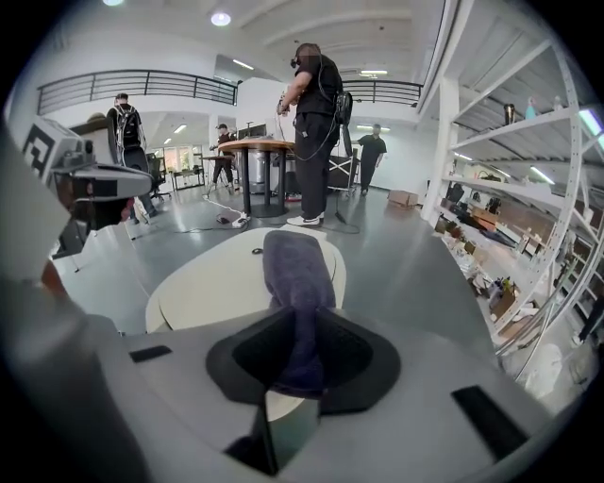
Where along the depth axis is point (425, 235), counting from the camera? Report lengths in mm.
1354 mm
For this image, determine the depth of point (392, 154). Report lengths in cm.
408.7 cm
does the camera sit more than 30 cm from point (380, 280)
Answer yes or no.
yes
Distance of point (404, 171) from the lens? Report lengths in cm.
406.5 cm
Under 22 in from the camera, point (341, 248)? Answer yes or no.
no
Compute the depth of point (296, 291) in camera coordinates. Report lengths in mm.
108 mm
